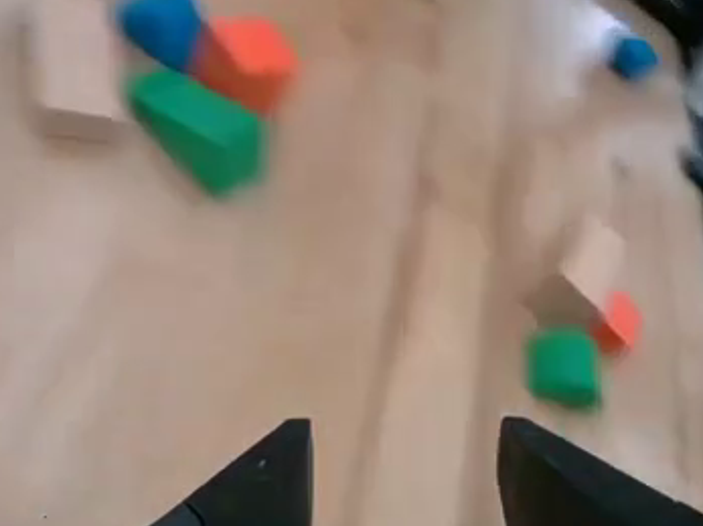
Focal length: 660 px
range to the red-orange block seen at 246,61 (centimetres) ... 25.9
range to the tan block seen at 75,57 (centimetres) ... 23.8
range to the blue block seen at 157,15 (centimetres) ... 26.4
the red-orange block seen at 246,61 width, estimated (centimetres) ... 3.8
